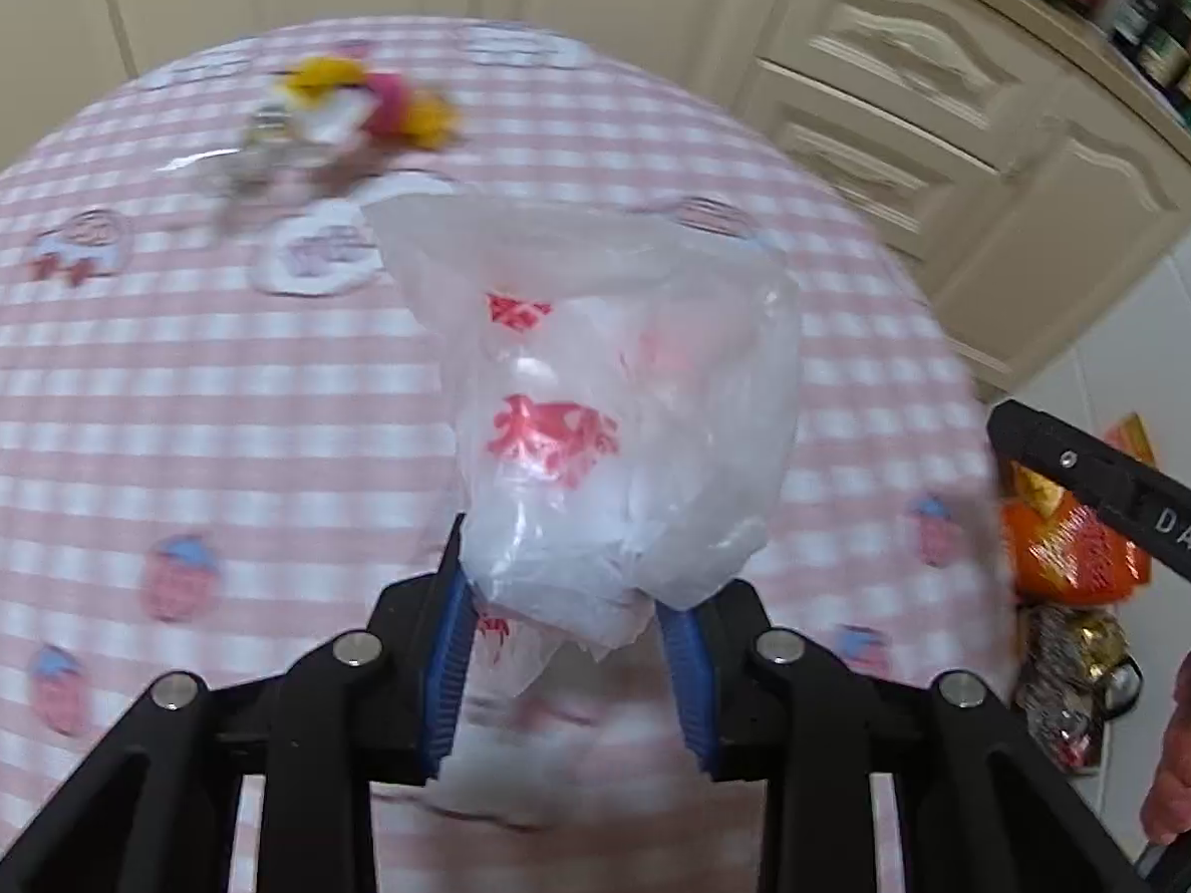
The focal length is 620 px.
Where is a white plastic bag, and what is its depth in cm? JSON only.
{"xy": [616, 353], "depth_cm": 9.2}
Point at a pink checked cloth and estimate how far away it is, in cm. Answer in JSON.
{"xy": [119, 463], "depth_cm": 17.8}
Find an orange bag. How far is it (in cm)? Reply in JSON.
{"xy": [1068, 557], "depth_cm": 70.7}
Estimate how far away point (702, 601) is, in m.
0.088
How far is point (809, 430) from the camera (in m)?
0.226
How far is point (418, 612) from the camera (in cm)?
8.7
